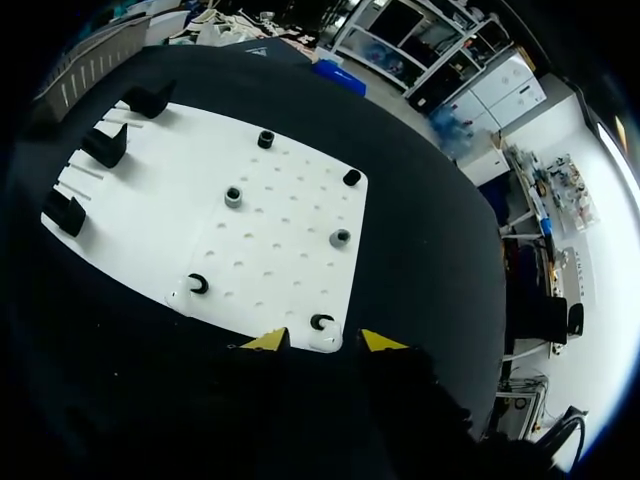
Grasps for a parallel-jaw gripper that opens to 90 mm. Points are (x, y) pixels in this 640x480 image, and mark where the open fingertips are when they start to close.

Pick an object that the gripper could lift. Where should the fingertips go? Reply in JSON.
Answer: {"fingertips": [[172, 270], [208, 319]]}

